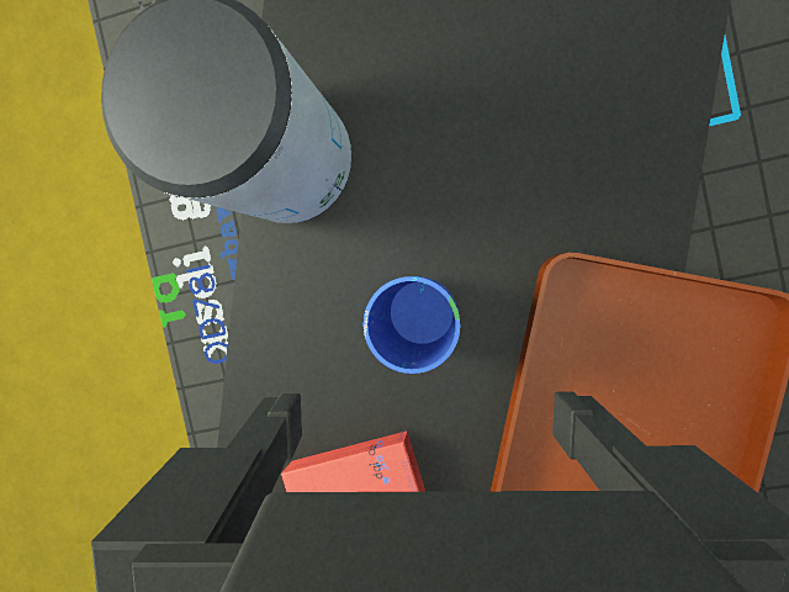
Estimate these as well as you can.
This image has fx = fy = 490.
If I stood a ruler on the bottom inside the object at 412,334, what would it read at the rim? 6.4cm
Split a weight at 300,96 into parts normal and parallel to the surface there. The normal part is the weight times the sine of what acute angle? 0°
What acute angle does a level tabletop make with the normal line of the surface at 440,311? 90°
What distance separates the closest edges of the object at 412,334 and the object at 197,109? 5.8cm
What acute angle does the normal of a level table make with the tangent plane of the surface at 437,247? 90°
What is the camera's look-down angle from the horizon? 82°
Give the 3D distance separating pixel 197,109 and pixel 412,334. 15.6cm
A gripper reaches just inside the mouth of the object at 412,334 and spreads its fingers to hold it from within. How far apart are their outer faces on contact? 3.8cm
